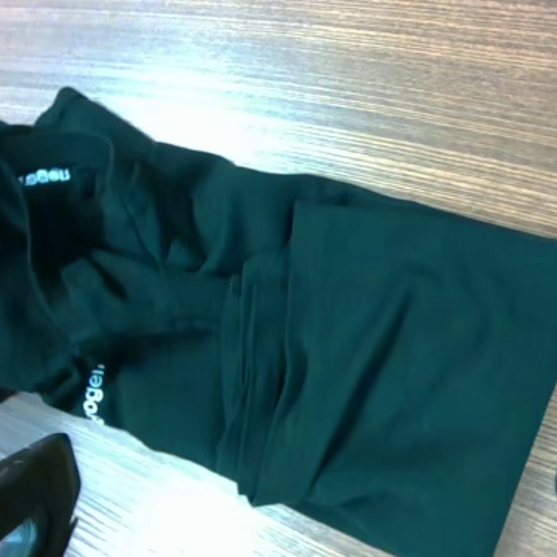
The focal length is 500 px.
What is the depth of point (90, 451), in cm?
32.7
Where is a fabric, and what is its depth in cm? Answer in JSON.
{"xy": [293, 324], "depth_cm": 29.0}
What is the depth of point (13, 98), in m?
0.390
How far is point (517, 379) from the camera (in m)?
0.257
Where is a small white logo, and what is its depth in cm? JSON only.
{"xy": [59, 175], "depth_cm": 31.7}
